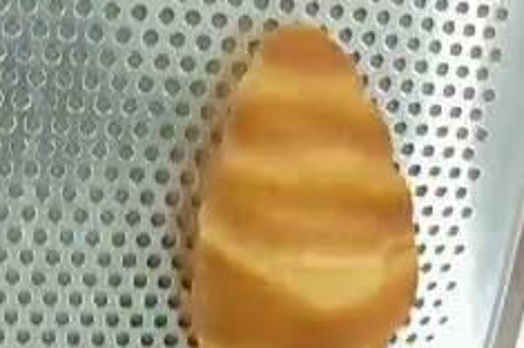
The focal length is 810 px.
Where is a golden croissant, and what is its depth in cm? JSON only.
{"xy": [304, 248], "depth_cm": 21.2}
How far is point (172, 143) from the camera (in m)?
0.24
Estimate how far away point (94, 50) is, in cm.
23.1
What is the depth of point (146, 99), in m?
0.24
